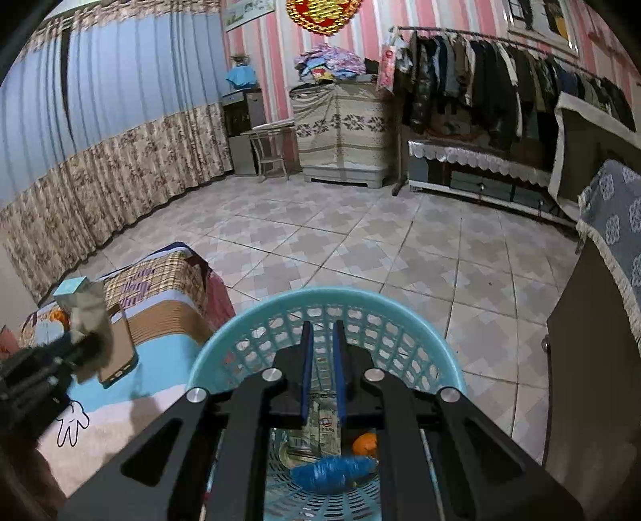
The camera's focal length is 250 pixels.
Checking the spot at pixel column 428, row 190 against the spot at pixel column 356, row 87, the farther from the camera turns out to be the spot at pixel column 428, row 190.
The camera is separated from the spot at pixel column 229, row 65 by 2.1m.
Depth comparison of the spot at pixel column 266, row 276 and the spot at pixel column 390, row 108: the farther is the spot at pixel column 390, row 108.
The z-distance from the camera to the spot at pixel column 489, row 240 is 1.2m.
